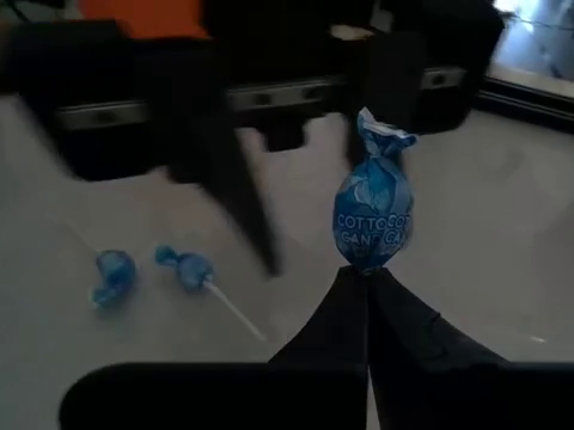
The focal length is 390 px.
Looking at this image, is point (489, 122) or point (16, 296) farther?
point (489, 122)

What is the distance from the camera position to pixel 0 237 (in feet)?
0.892

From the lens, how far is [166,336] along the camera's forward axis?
23.4 centimetres

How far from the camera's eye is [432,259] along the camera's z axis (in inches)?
11.42

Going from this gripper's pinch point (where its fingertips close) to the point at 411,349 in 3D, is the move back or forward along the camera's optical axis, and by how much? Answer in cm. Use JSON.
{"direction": "back", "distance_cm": 4.6}

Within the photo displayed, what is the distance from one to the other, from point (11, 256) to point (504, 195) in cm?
39.4

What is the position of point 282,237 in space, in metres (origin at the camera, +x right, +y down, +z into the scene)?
(-0.002, 0.017, 0.294)

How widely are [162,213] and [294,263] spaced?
0.106 metres

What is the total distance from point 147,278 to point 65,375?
6.8cm

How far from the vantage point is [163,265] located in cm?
26.6

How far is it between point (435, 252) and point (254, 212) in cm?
22.1

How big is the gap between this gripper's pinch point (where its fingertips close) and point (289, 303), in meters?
0.153

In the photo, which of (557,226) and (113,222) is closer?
(113,222)

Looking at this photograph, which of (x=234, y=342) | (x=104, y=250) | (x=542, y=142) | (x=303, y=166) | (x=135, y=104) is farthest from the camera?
(x=542, y=142)

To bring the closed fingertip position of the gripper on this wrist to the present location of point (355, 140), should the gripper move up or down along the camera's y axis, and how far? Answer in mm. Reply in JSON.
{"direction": "up", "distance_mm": 51}

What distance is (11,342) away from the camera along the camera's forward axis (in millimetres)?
225

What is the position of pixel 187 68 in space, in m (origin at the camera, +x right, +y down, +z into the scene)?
(-0.031, -0.046, 0.126)

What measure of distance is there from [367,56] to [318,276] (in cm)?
16.6

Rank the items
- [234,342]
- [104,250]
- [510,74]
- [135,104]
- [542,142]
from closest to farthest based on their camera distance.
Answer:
[135,104] → [234,342] → [104,250] → [542,142] → [510,74]

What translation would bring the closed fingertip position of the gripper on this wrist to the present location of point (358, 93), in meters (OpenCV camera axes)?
(0.005, -0.066, 0.040)

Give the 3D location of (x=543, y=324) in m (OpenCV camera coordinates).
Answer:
(0.182, 0.078, 0.257)

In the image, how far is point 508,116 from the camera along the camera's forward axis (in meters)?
0.457

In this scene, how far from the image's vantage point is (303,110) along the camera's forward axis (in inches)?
6.74

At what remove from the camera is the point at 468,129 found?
1.399ft

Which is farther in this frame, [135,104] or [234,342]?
[234,342]

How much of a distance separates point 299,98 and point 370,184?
0.077 meters

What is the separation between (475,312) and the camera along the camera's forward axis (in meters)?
0.260
